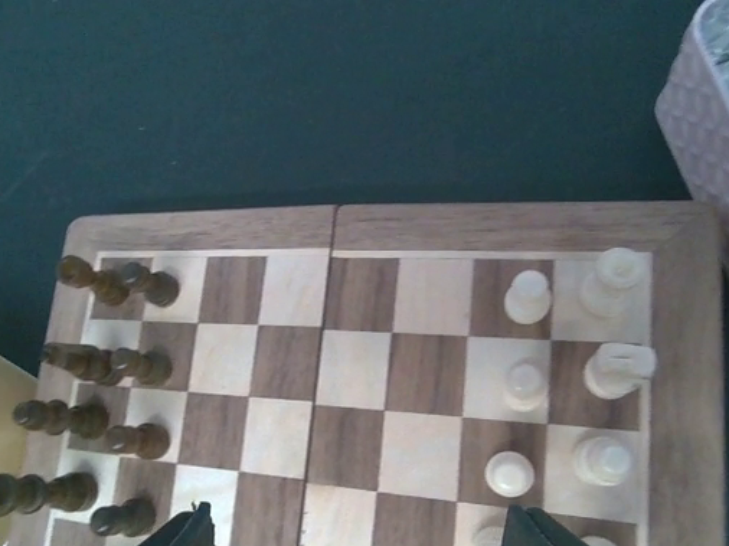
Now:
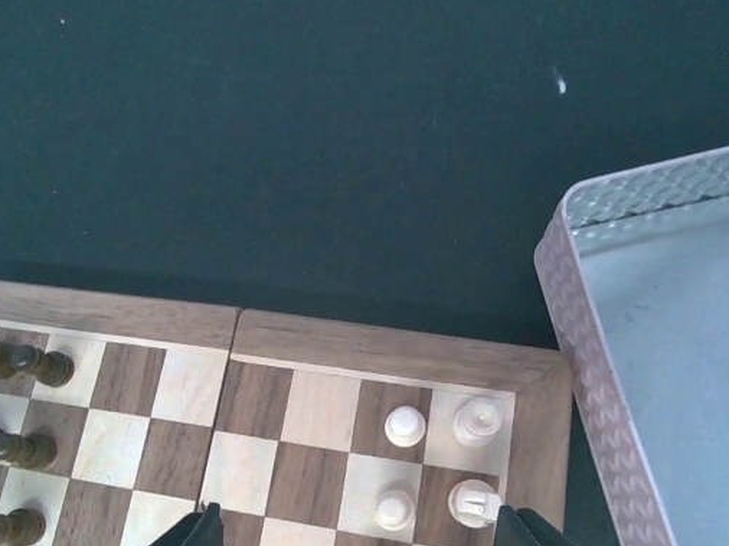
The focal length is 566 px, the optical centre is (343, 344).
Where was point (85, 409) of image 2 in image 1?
[195, 325]
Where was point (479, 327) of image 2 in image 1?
[597, 197]
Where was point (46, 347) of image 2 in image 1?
[152, 268]
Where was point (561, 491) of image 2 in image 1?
[716, 353]
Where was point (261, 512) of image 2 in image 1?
[380, 406]
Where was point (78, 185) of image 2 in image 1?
[163, 118]
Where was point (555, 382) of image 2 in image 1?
[698, 234]
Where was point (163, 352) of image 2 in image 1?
[264, 259]
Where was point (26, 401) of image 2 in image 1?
[139, 323]
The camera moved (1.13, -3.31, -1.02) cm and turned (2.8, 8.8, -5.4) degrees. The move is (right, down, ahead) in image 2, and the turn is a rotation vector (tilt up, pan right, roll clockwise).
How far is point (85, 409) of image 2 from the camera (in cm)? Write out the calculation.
Same point in image 1: (195, 325)
Lens distortion: small
With the camera's turn undone = (195, 325) rotated by (-2.8, -8.8, 5.4) degrees = (99, 334)
Parallax in y = 334 - 409 = -75 px
Pixels from centre = 334 - 344 = -10 px
Depth = (focal length · move down - pixels from centre · move ahead) / parallax = (566 · (-3.31) - (-10) · (-1.02)) / (-75) = (-1873.46 - 10.2) / (-75) = -1883.66 / (-75) = 25.1 cm
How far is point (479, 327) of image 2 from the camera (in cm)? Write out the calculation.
Same point in image 1: (597, 197)
Lens distortion: small
With the camera's turn undone = (597, 197) rotated by (-2.8, -8.8, 5.4) degrees = (507, 252)
Parallax in y = 252 - 327 = -75 px
Pixels from centre = 252 - 344 = -92 px
Depth = (focal length · move down - pixels from centre · move ahead) / parallax = (566 · (-3.31) - (-92) · (-1.02)) / (-75) = (-1873.46 - 93.84) / (-75) = -1967.3 / (-75) = 26.2 cm
